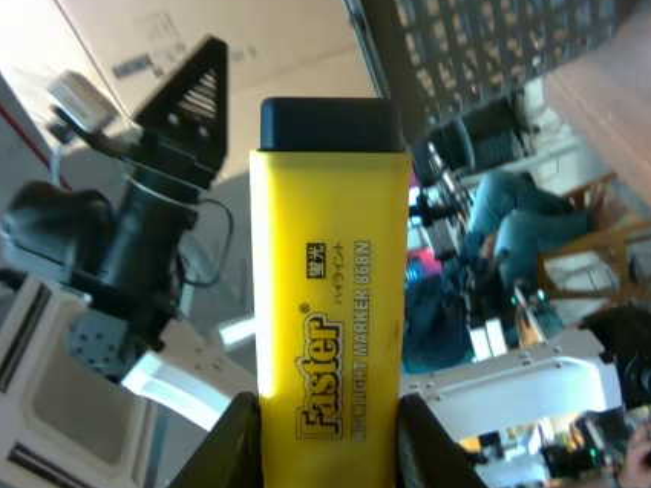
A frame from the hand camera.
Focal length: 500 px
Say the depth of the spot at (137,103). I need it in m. ~0.801 m
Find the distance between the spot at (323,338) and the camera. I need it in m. ~0.078 m
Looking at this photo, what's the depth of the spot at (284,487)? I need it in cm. ~8.3 cm
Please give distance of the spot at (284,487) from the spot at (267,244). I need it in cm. ~4.2 cm
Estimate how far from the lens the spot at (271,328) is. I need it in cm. ~7.8 cm
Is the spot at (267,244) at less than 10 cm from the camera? yes
